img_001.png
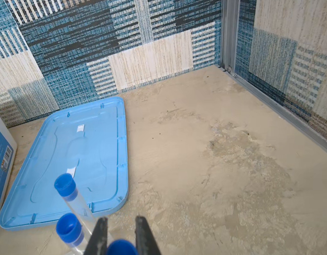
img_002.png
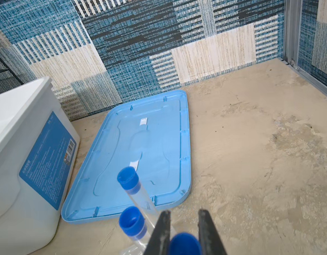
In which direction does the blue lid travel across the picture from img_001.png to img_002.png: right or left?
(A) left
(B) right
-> (B)
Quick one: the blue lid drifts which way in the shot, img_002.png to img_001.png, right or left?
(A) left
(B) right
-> (A)
